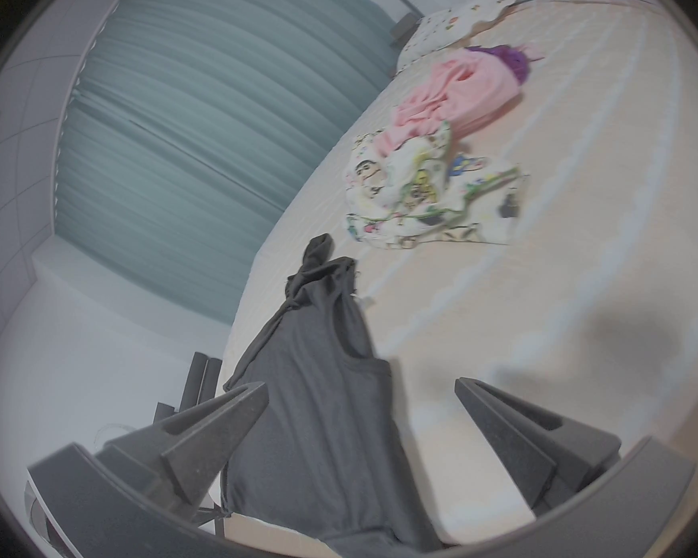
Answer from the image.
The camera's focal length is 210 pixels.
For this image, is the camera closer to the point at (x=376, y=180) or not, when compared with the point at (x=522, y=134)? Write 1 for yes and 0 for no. 0
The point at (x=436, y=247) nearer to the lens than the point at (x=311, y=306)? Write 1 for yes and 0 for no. 1
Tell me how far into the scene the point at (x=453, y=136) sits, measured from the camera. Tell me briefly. Somewhere near 0.229 metres.
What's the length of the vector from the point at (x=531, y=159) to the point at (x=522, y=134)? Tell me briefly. Around 0.049 metres.
